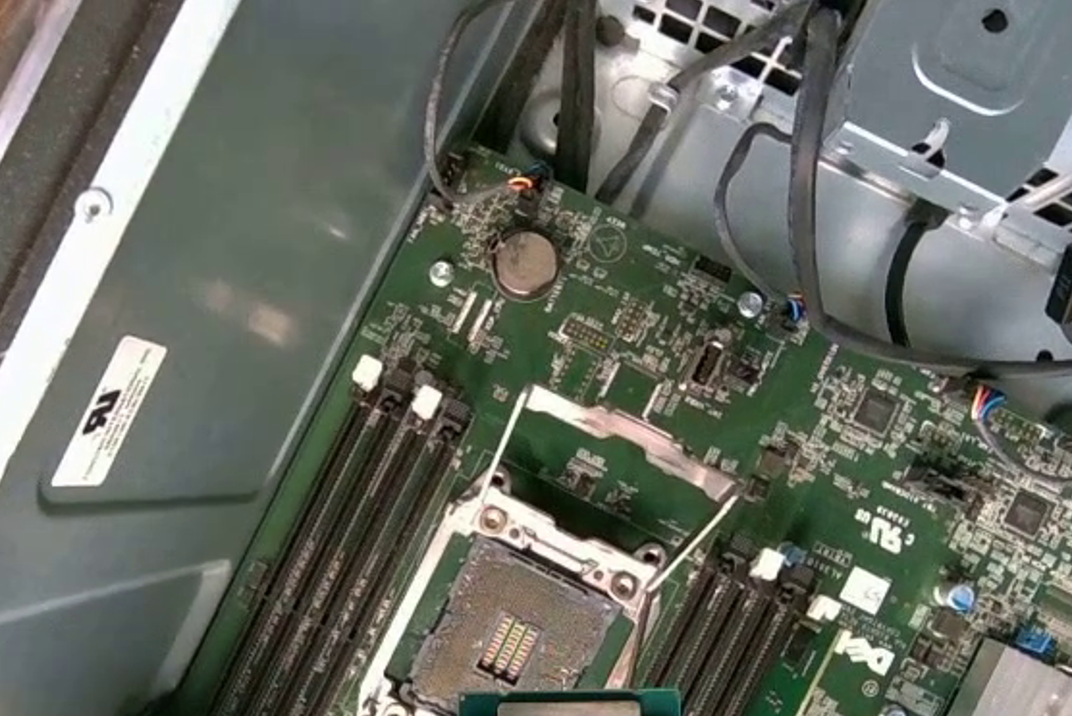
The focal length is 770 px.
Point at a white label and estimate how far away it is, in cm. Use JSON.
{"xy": [128, 408], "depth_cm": 14.6}
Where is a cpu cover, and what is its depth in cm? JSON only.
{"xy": [621, 431], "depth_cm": 24.6}
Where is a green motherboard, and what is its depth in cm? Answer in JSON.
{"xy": [804, 456], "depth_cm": 24.6}
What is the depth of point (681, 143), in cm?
26.4
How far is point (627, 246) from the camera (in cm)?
24.9
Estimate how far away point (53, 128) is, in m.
0.101
